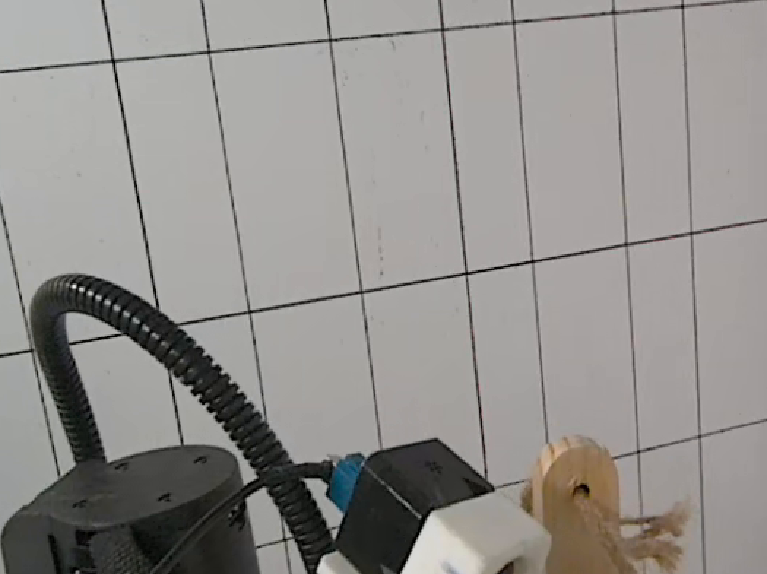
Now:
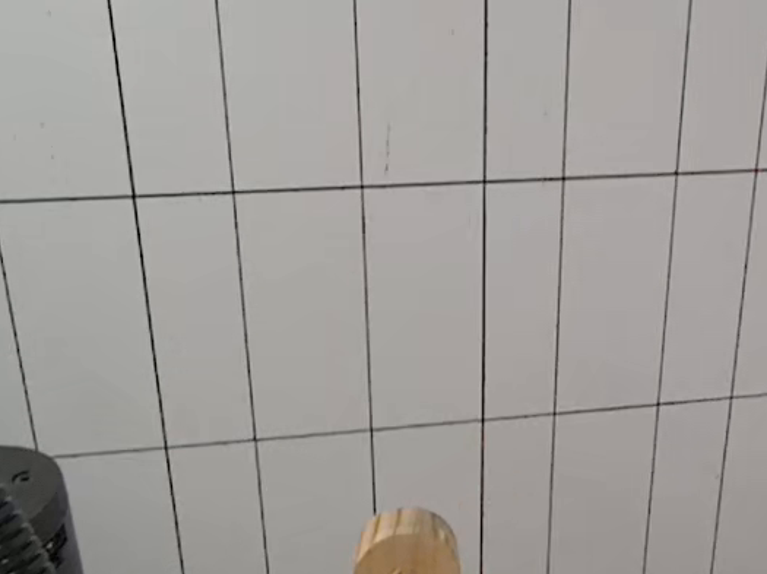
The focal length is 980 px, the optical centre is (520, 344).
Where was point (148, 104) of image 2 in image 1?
[169, 244]
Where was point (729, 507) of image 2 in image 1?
[712, 539]
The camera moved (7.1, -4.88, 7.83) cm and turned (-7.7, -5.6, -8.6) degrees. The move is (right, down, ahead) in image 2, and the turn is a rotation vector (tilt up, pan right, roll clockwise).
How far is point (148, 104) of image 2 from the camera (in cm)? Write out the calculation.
Same point in image 1: (169, 244)
Lens distortion: small, but non-square pixels can throw off triangulation
Depth ≈ 59.8 cm
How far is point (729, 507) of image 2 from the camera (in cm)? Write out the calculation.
Same point in image 1: (712, 539)
Lens distortion: small, but non-square pixels can throw off triangulation
Depth ≈ 80.4 cm
